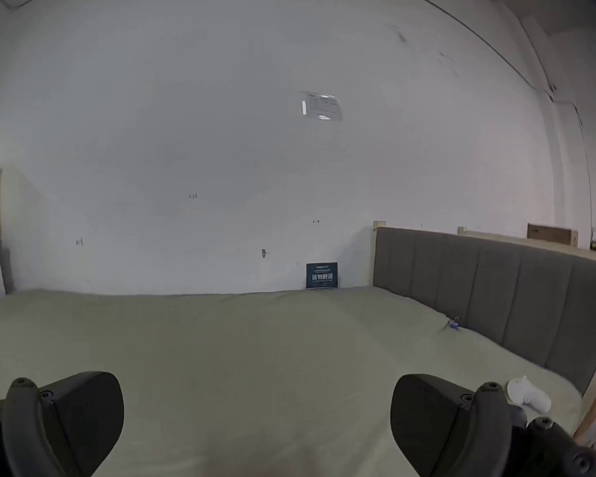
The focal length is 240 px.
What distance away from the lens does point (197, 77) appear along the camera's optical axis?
99.8cm

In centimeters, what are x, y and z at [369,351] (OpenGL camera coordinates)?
(19.5, -28.8, -57.2)

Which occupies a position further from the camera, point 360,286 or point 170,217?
point 360,286

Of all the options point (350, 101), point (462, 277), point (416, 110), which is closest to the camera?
point (462, 277)

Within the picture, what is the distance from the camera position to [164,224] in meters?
1.01

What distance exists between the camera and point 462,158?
5.082 ft

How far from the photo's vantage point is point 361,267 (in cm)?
132.6

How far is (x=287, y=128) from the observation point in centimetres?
115.4

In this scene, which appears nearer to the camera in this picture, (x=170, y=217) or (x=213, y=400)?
(x=213, y=400)

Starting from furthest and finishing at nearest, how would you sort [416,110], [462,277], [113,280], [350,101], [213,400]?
[416,110] → [350,101] → [113,280] → [462,277] → [213,400]

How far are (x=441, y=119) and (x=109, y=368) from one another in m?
2.21

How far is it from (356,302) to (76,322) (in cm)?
108.1

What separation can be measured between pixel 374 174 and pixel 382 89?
59.2 centimetres

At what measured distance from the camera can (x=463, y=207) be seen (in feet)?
5.16

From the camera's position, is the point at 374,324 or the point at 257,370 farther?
the point at 374,324

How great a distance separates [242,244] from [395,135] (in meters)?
1.12

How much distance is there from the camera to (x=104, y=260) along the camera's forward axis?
92.3 centimetres

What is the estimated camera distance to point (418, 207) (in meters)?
1.43

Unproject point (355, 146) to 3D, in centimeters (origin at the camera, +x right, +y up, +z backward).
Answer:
(33.0, 50.6, -127.0)

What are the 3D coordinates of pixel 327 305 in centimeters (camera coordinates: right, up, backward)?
(12.0, -26.1, -93.3)

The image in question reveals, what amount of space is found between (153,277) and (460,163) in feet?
7.04

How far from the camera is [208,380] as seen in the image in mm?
425

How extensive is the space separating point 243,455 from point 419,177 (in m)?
1.61
